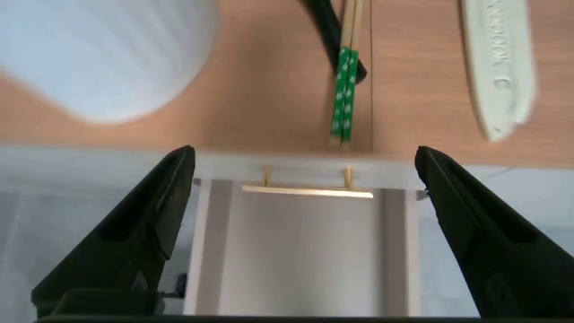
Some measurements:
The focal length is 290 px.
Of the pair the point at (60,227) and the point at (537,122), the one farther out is the point at (60,227).
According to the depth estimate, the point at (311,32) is 0.265 metres from the camera.
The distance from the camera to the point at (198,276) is 0.461 metres.
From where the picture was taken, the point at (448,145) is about 0.224 metres away.
